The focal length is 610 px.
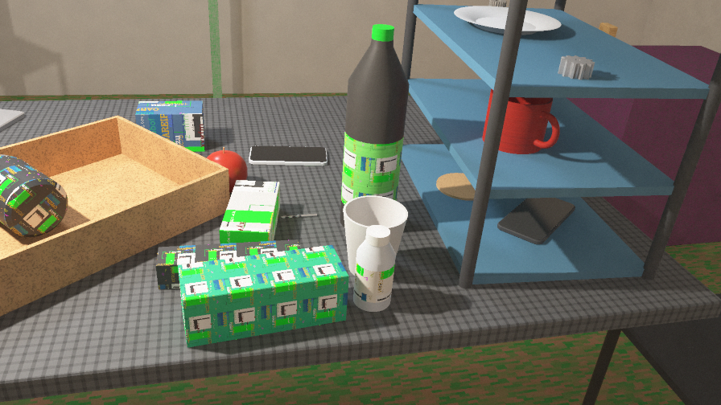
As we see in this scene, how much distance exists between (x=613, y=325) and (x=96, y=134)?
89.5 centimetres

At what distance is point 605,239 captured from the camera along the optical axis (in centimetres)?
95.8

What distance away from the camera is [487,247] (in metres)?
0.91

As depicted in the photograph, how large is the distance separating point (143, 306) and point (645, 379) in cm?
163.5

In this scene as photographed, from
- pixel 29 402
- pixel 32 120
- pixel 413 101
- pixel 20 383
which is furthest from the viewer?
pixel 29 402

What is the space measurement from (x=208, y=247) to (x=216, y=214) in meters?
0.15

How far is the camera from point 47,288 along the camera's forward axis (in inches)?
30.33

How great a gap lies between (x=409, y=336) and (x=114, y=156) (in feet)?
2.22

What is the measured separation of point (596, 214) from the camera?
1.03 metres

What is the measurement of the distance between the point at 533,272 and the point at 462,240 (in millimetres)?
117

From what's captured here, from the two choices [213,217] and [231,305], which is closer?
[231,305]

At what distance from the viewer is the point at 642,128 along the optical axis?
221.1 centimetres

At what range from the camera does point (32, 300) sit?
760 millimetres

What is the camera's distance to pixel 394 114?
0.86 metres

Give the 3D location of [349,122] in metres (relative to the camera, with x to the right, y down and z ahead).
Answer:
(-0.016, -0.116, 0.879)

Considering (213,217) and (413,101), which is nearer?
(213,217)

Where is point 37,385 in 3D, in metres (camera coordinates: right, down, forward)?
(-0.349, 0.198, 0.658)

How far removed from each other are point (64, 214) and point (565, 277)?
2.419 feet

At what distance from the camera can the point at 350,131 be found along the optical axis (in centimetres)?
88.2

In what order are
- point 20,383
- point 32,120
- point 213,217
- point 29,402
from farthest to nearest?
point 29,402 > point 32,120 > point 213,217 > point 20,383

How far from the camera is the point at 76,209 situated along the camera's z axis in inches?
37.41

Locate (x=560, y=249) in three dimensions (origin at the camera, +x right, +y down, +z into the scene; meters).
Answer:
(0.304, 0.071, 0.924)
